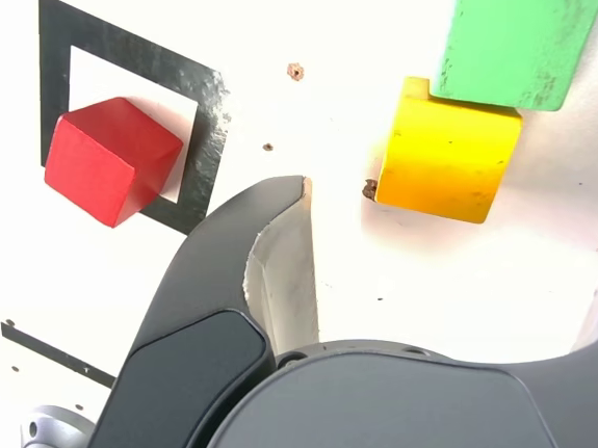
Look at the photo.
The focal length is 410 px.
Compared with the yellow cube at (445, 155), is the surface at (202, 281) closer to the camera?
yes
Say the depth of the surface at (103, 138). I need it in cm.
That's 17.8 centimeters.
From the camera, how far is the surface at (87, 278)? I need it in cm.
It's roughly 28.3 centimeters from the lens.
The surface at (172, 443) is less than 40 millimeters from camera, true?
no
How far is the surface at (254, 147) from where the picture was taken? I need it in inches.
About 7.8 inches.
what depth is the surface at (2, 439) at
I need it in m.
Depth: 0.454 meters.
